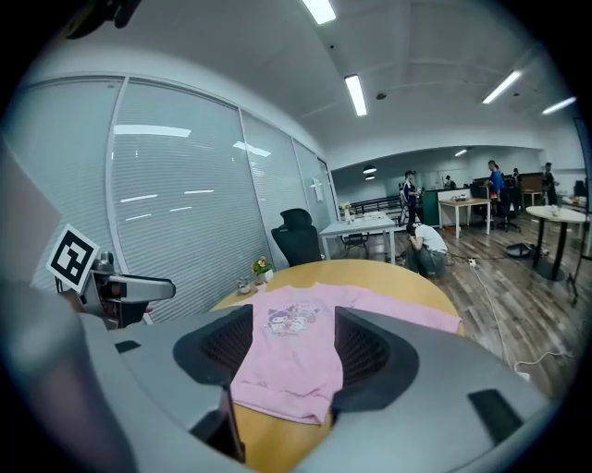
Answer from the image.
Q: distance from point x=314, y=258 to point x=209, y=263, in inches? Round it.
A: 32 inches.
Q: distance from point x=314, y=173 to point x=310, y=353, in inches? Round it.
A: 115 inches.
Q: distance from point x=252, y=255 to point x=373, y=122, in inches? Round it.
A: 167 inches.
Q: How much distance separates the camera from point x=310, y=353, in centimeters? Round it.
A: 30 centimeters.
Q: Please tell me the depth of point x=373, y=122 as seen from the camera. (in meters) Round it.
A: 2.68 meters.
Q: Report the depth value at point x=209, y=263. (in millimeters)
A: 856 millimeters.
